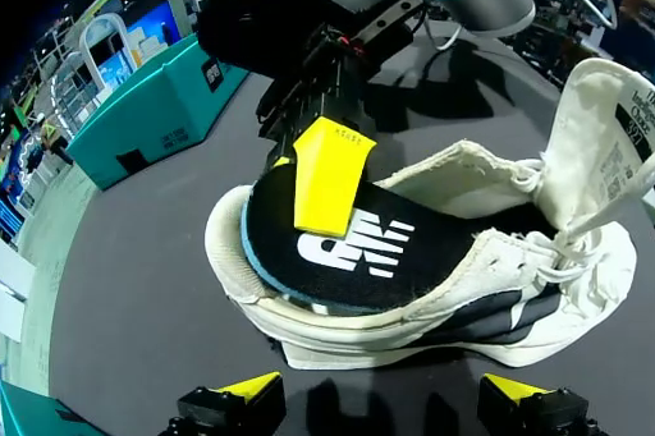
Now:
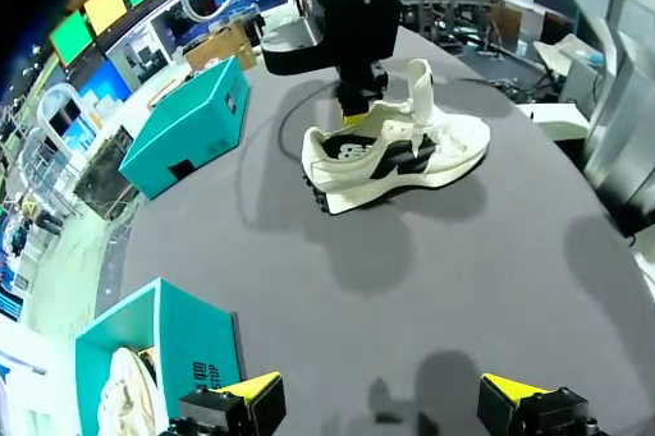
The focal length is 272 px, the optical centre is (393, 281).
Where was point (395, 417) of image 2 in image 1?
out of view
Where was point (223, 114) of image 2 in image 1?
[183, 93]
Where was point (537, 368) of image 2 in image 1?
out of view
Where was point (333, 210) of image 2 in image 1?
[294, 366]
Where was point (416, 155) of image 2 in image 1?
[515, 322]
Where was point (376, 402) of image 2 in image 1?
out of view
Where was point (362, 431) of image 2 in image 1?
out of view
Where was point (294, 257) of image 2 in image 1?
hidden
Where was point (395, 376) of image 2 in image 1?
out of view
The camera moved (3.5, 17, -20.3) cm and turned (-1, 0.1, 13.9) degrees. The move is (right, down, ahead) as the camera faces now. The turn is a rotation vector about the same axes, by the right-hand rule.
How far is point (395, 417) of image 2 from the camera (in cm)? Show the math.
In image 1: out of view, so can't triangulate
Depth by eye ≈ 27.4 cm
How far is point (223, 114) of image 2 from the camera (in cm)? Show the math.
In image 1: (183, 93)
Lens distortion: too large to triangulate
Depth by eye ≈ 40.8 cm
